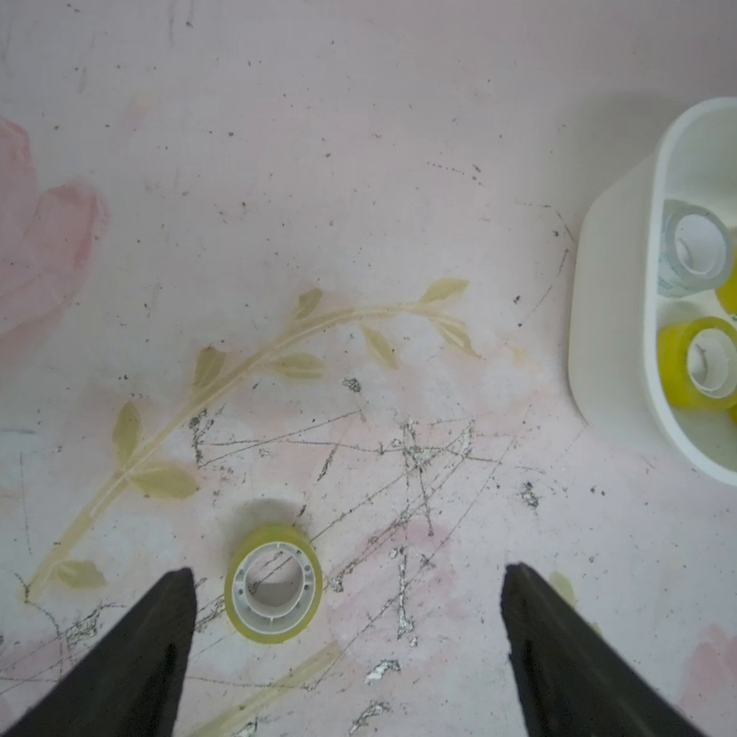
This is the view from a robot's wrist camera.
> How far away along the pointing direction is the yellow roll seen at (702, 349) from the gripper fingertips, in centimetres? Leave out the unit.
15.8
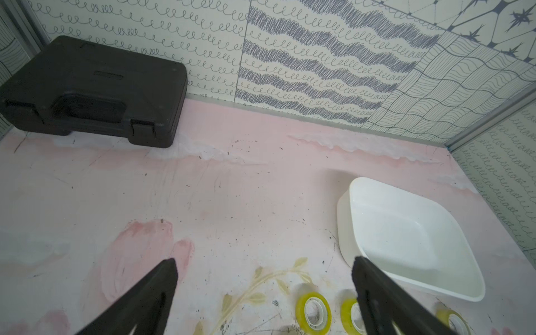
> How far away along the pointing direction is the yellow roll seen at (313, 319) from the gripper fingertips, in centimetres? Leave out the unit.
8.8
